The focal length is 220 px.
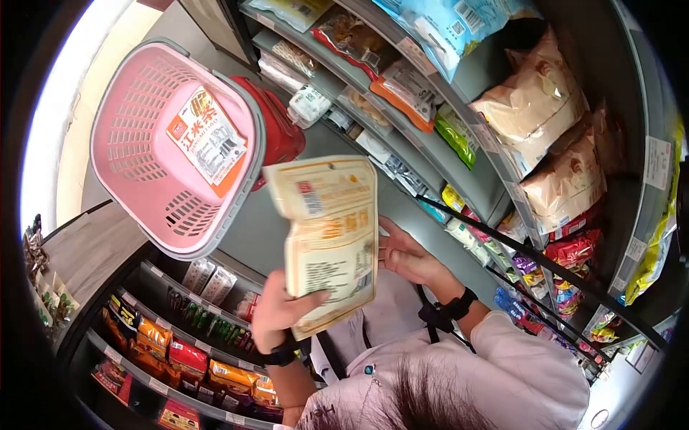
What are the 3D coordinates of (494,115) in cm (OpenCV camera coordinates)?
(17.6, -12.3, 22.5)

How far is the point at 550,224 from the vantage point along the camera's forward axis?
0.31 m

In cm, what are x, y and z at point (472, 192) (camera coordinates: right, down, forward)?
(33.1, -5.2, 57.6)

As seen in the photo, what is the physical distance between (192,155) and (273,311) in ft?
1.55

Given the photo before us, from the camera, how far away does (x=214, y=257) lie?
87.2 cm

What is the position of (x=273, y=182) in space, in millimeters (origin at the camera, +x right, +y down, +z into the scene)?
(-84, -29, 209)

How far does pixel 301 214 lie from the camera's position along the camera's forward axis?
21.9 cm

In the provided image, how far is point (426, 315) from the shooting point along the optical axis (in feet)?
1.13

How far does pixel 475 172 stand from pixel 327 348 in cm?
59.3

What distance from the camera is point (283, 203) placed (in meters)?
0.21

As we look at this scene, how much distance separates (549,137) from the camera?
20.6 cm

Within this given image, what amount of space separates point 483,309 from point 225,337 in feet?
3.08

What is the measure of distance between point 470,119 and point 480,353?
323 mm

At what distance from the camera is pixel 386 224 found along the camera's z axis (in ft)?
1.10

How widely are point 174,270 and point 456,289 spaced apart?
119.7 cm

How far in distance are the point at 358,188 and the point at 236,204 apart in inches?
7.32

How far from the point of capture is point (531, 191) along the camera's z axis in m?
0.29

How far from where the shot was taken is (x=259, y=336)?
0.758 ft
